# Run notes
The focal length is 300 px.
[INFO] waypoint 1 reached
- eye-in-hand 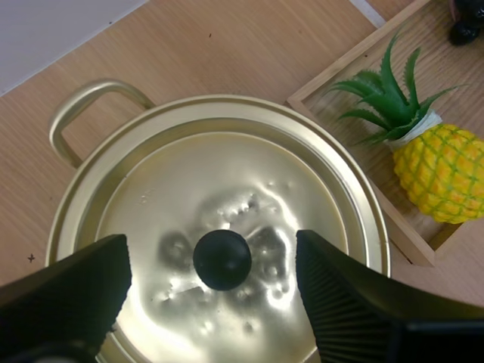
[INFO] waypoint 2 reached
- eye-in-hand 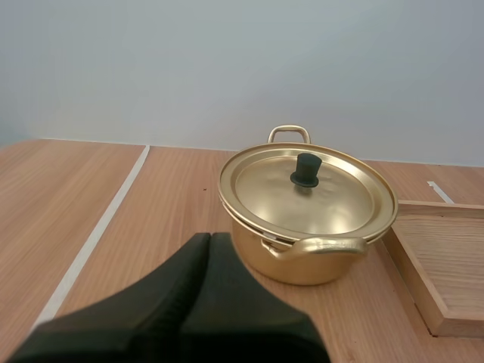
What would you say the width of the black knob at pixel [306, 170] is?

2.1 cm

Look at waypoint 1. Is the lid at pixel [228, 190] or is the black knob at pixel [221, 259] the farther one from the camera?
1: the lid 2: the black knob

1

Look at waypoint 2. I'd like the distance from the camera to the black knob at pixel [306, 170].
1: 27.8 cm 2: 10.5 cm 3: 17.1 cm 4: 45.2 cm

1

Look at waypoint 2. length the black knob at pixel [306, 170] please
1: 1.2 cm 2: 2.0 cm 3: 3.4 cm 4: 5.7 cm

3

